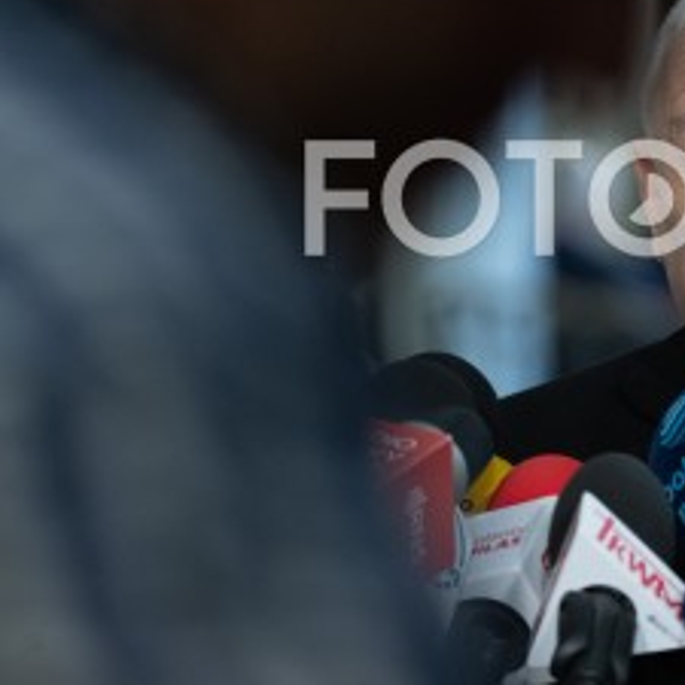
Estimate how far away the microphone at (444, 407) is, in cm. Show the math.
Opposite edges: (390, 362), (505, 471)
Real size parallel to the image plane ≈ 8.0 cm
Size in the image = √((505 − 390)² + (471 − 362)²) = 158 px
Focal length ≈ 5910 px
Depth = focal length × real size / size in the image = 5910 × 8.0 / 158 = 299.2 cm
